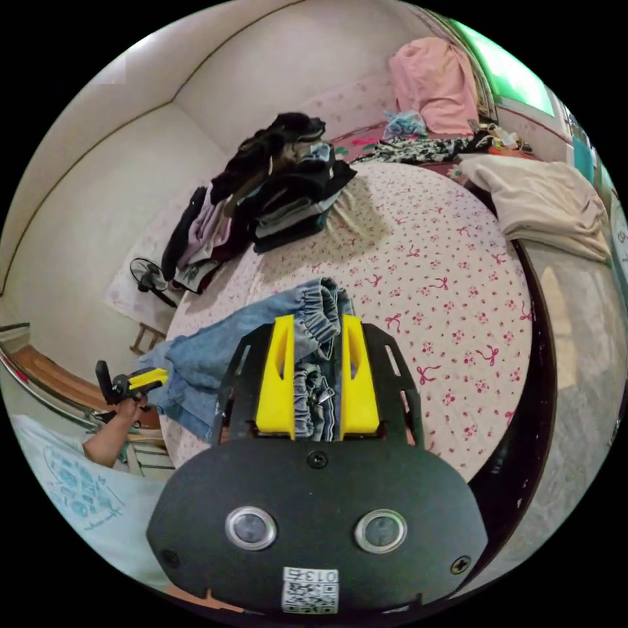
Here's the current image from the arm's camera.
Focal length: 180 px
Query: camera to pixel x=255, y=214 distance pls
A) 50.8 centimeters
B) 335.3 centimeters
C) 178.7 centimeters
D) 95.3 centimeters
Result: A)
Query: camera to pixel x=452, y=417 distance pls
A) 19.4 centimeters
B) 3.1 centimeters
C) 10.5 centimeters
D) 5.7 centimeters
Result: A)
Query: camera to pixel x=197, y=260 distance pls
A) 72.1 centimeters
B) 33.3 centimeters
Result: A)
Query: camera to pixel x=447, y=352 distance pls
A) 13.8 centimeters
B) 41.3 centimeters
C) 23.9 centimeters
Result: C)
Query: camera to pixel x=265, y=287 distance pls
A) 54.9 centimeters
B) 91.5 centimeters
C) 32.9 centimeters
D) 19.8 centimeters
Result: A)
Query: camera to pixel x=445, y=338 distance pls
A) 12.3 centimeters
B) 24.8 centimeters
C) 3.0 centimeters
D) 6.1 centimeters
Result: B)
